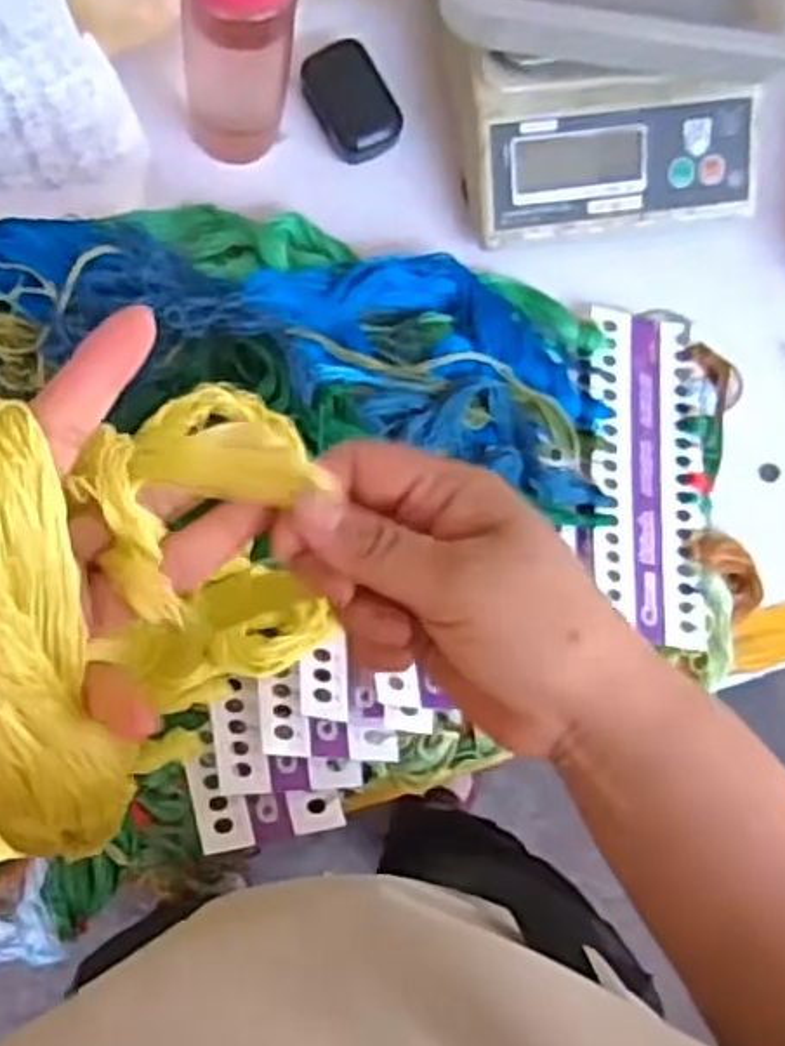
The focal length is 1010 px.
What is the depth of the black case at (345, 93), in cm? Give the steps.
Edges: (319, 48), (381, 155)
Physical size: about 8.6 cm
Apparent size = sqrt((381 - 319)^2 + (155 - 48)^2) = 124 px
Distance = focal length * physical size / apparent size = 1010 * 8.6 / 124 = 70.0 cm
